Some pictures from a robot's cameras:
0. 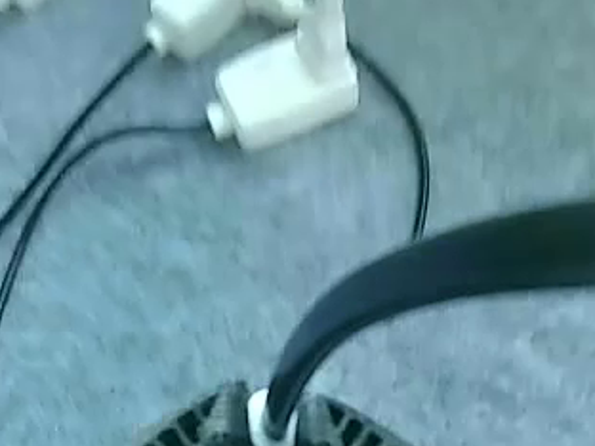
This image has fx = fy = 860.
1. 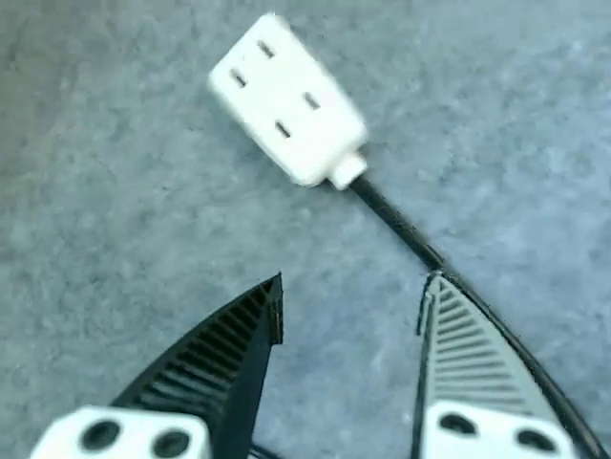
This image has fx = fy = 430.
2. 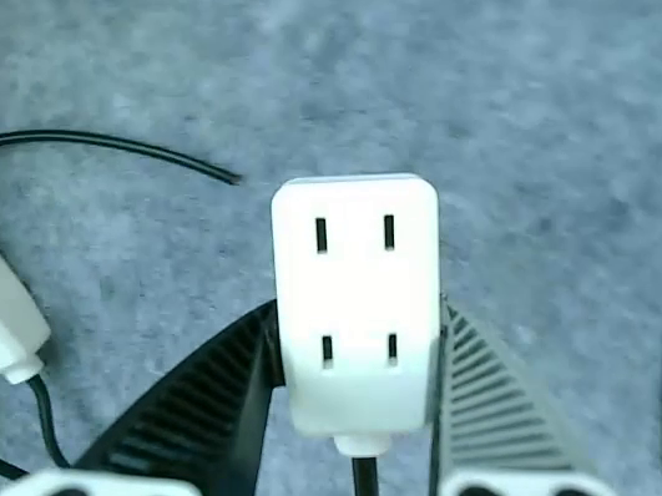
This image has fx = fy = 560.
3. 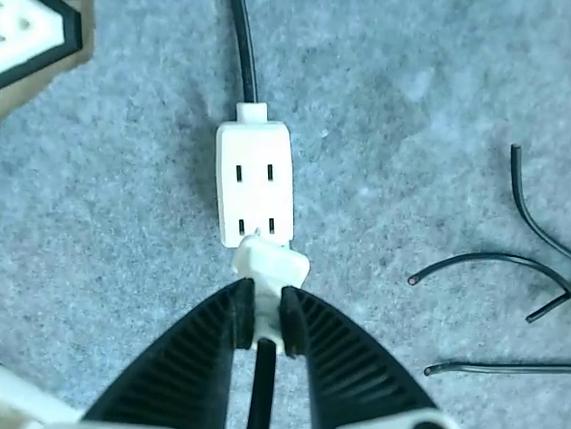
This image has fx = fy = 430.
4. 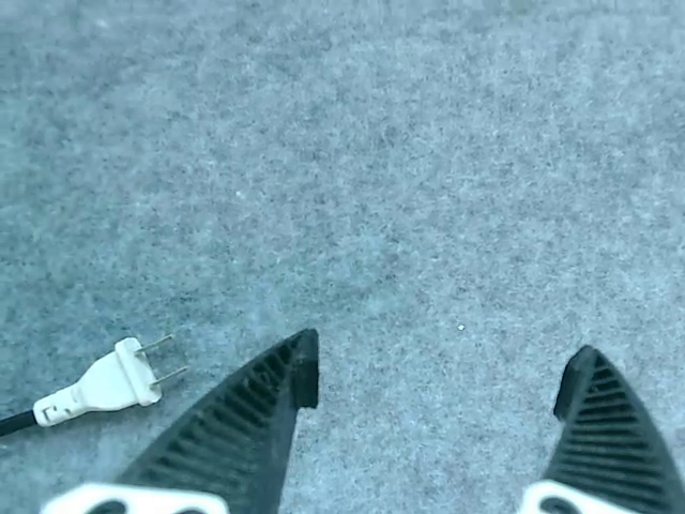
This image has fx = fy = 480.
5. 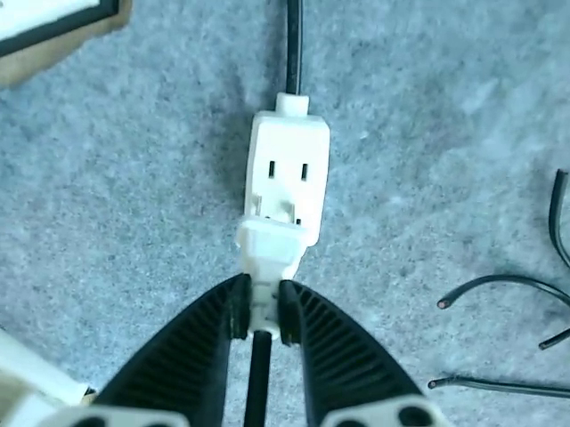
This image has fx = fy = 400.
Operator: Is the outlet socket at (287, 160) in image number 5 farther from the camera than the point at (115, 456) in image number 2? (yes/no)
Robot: yes
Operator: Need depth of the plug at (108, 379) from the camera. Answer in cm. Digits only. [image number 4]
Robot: 16.4
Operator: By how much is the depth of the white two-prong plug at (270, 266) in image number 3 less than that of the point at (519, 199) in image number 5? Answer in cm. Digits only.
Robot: 3.5
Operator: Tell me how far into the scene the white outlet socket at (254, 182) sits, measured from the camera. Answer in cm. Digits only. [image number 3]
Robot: 16.8
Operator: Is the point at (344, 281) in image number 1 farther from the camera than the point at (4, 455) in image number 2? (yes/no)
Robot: no
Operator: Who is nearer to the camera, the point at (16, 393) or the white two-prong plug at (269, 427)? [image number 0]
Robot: white two-prong plug at (269, 427)
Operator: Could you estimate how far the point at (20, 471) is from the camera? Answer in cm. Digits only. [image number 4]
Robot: 16.8
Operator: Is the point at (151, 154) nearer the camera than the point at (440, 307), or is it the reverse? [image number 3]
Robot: point at (151, 154)
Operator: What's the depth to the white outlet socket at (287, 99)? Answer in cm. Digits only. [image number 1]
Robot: 13.5
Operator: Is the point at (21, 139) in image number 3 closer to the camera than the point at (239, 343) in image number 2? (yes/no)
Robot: no
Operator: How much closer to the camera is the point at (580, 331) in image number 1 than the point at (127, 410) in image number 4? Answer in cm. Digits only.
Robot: 3.9
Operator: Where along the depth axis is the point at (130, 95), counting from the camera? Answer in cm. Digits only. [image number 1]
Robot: 16.9
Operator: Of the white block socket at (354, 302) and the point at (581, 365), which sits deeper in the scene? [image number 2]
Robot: point at (581, 365)
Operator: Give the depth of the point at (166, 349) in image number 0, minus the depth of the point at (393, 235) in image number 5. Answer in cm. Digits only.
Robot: 12.9
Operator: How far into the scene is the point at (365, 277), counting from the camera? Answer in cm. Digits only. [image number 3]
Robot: 20.6
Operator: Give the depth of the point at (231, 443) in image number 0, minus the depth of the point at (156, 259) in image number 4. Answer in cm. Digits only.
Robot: -6.5
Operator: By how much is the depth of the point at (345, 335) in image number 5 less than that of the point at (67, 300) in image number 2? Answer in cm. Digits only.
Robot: 8.6
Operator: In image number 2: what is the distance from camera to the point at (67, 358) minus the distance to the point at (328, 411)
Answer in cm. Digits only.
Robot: 7.8
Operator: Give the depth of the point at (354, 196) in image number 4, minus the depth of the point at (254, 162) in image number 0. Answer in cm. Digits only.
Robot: -14.3
